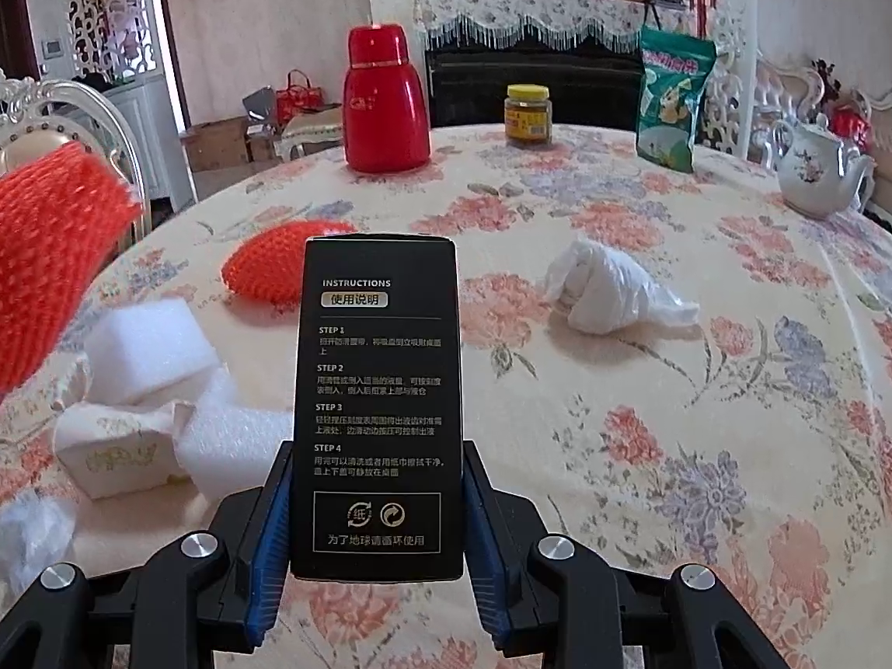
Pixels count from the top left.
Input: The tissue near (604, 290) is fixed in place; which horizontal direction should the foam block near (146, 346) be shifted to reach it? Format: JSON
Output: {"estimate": "right"}
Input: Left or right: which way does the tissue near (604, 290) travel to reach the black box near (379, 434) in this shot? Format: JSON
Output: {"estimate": "left"}
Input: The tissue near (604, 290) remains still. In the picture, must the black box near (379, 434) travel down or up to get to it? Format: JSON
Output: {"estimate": "up"}
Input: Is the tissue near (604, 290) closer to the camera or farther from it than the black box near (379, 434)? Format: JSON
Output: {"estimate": "farther"}
